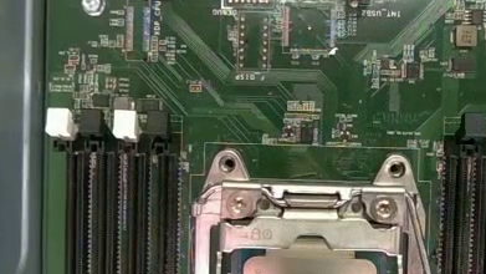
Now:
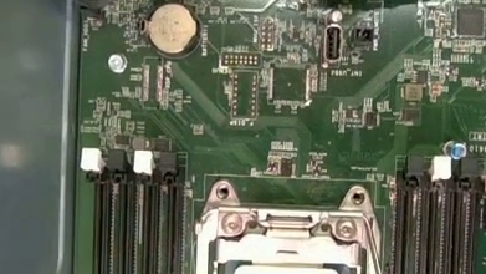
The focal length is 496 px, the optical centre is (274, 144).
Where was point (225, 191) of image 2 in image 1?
[230, 163]
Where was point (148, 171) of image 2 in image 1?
[132, 136]
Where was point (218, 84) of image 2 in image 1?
[220, 28]
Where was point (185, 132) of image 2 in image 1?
[180, 90]
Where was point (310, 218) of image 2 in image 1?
[337, 195]
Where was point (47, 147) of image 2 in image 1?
[3, 107]
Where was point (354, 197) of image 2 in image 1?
[392, 169]
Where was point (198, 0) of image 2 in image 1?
out of view
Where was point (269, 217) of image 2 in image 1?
[286, 194]
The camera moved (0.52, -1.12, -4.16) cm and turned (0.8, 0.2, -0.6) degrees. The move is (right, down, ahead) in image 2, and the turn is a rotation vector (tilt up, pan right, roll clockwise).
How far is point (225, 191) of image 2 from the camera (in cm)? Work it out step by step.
In image 1: (230, 163)
Lens distortion: small
Corrected for the turn = (230, 163) rotated by (-0.8, -0.2, 0.6) degrees = (228, 169)
Parallax in y = 169 - 191 = -22 px
Pixels from centre = 169 - 144 = 25 px
Depth = (focal length · move down - pixels from centre · move ahead) / parallax = (496 · (-1.12) - 25 · (-4.16)) / (-22) = (-555.52 - (-104)) / (-22) = -451.52 / (-22) = 20.5 cm
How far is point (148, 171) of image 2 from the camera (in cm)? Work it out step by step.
In image 1: (132, 136)
Lens distortion: small
Corrected for the turn = (132, 136) rotated by (-0.8, -0.2, 0.6) degrees = (130, 141)
Parallax in y = 141 - 171 = -30 px
Pixels from centre = 141 - 144 = -3 px
Depth = (focal length · move down - pixels from centre · move ahead) / parallax = (496 · (-1.12) - (-3) · (-4.16)) / (-30) = (-555.52 - 12.48) / (-30) = -568 / (-30) = 18.9 cm
